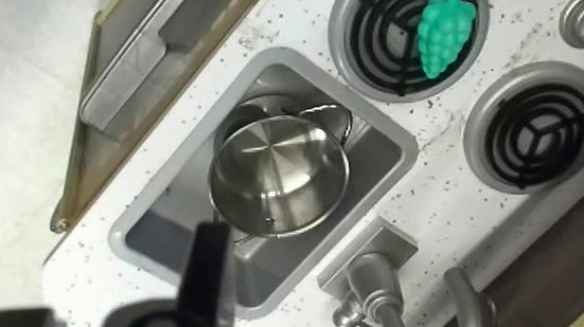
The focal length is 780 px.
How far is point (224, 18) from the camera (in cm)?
65.4
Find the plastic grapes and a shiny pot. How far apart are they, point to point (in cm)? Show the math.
Plastic grapes: at (444, 32), depth ≈ 63.3 cm
Shiny pot: at (278, 177), depth ≈ 72.0 cm
Gap in the image plane ≈ 18.4 cm
Depth gap = 72.0 − 63.3 = 8.7 cm
Straight-line distance = √(gap in the image plane² + depth gap²) = √(18.4² + 8.7²) = 20.4 cm
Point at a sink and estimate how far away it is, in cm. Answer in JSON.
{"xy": [165, 219], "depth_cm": 72.2}
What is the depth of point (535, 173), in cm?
72.5
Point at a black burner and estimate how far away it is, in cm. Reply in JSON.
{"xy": [377, 35], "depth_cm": 63.2}
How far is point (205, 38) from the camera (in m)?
0.674
